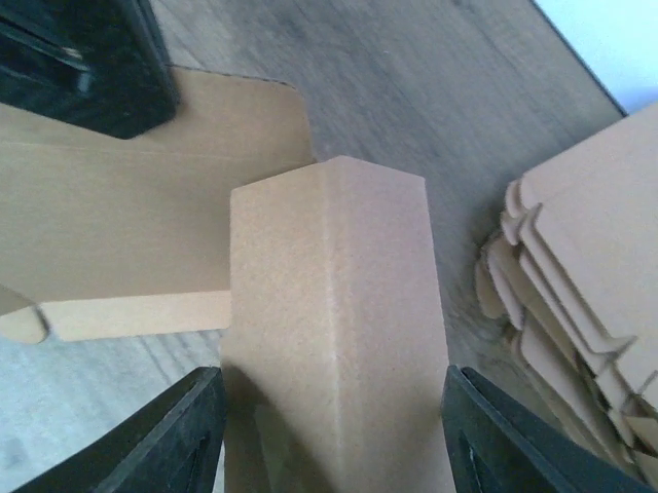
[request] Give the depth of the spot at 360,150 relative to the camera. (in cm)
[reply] 34.9 cm
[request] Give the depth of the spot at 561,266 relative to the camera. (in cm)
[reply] 32.6 cm
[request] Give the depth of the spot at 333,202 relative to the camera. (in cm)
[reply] 9.4 cm
